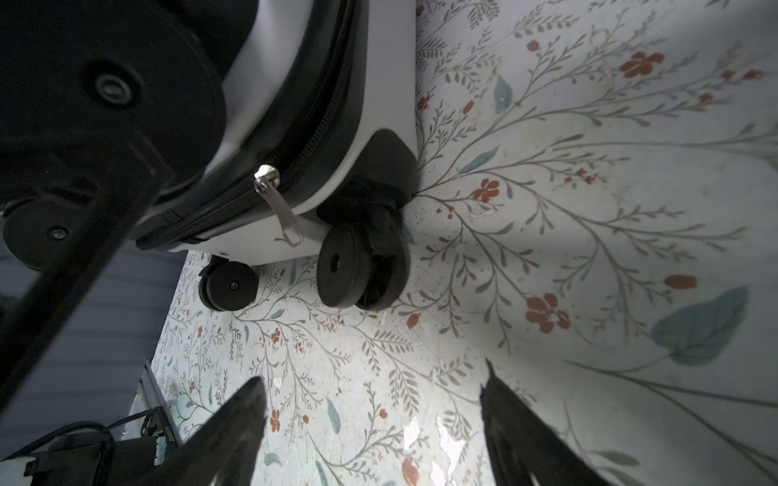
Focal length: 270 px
1. How far are the gripper fingertips from the metal zipper slider near x=266, y=176?
9.9 cm
